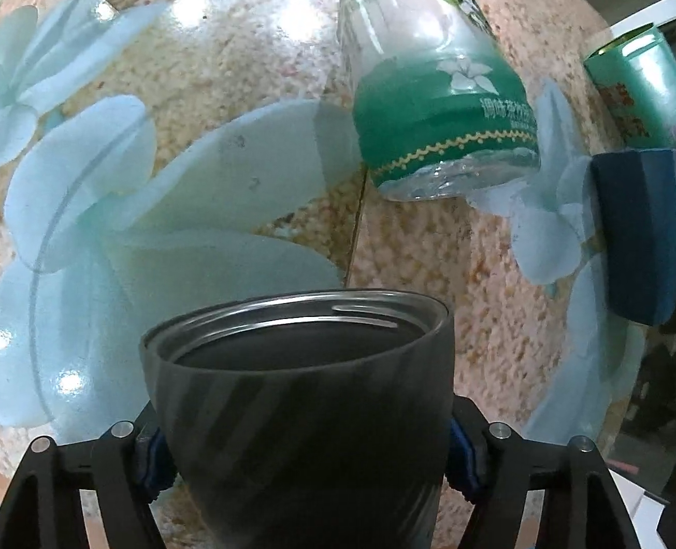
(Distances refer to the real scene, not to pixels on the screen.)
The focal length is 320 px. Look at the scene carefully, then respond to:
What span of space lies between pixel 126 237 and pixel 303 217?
7.3 cm

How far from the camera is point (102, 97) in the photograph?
0.327 ft

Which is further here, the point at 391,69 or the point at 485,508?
the point at 391,69

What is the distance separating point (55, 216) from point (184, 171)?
0.066 meters

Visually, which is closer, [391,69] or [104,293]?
[391,69]

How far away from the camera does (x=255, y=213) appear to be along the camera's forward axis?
119 millimetres

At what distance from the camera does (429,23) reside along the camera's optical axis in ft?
0.232

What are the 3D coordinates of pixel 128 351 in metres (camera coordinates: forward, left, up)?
(0.108, 0.086, -0.032)

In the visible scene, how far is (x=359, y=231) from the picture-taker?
0.423ft

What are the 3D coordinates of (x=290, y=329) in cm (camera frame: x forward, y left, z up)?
(11.6, 1.8, -2.0)

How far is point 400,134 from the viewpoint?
8.2cm

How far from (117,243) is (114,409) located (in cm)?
7.4

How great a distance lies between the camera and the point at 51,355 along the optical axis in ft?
0.320

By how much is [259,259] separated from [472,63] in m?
0.101

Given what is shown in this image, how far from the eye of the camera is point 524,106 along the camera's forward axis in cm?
7.3

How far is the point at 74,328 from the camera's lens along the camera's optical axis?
0.101 metres

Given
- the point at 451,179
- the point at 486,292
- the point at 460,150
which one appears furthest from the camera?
the point at 486,292

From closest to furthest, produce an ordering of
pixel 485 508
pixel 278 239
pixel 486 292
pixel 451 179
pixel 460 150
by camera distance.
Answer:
pixel 485 508 < pixel 460 150 < pixel 451 179 < pixel 278 239 < pixel 486 292

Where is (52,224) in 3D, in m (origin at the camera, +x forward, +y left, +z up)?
(0.097, 0.126, 0.024)

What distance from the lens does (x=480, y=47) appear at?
0.230 feet

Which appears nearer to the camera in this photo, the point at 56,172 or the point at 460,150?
the point at 460,150

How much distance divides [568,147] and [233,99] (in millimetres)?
208

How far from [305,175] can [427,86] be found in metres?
0.064
